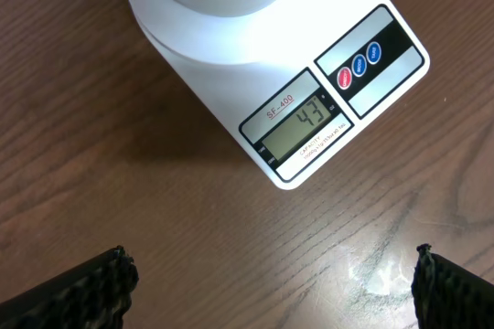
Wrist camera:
So is the scale located at (249, 91) left of the fingers, or right of them?
Answer:
left
What's the distance from my viewpoint to the scale located at (249, 91), in meters? Number only.
Answer:
0.211
